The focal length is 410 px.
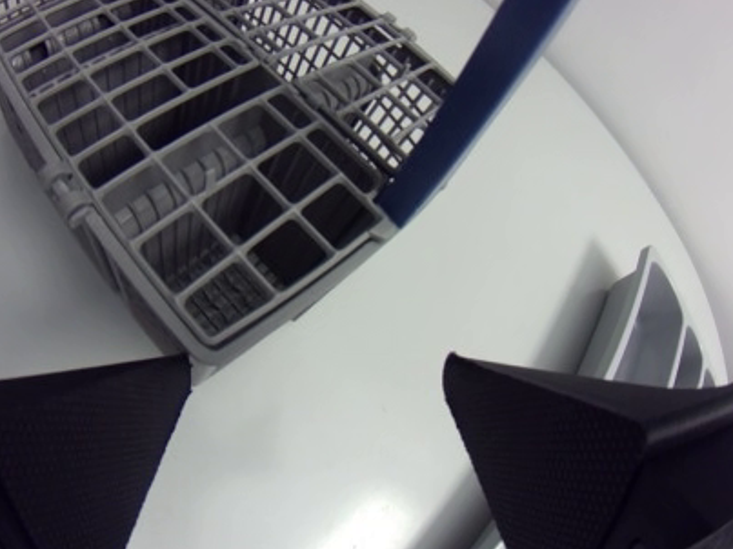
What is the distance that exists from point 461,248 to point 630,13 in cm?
46.0

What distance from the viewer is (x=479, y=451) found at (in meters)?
0.09

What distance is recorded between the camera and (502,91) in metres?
0.07

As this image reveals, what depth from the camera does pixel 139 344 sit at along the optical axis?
7.16 inches

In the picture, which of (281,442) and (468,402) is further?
(281,442)

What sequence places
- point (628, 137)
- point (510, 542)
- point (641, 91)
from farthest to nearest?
1. point (628, 137)
2. point (641, 91)
3. point (510, 542)

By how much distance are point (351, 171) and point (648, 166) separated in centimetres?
61.2

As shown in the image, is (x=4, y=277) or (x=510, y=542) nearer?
(x=510, y=542)

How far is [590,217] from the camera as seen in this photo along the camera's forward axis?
393 millimetres

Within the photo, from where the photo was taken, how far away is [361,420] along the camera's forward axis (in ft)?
0.71

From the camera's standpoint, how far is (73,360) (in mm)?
164

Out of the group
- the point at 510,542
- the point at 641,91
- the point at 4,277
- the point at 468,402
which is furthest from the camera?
the point at 641,91

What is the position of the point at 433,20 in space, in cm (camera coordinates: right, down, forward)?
(8.5, -29.1, 41.1)

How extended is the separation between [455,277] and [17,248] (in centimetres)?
27.5

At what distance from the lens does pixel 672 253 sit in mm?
482

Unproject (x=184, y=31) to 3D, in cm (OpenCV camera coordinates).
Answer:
(-6.1, -8.5, 11.6)

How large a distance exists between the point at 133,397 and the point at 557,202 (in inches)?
15.49

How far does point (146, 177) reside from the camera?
9.6 cm

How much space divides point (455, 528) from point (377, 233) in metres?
0.20

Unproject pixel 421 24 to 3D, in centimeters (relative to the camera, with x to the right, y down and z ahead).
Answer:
(6.7, -27.3, 39.4)

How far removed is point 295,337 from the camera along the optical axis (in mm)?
219

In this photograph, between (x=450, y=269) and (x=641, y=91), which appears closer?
(x=450, y=269)
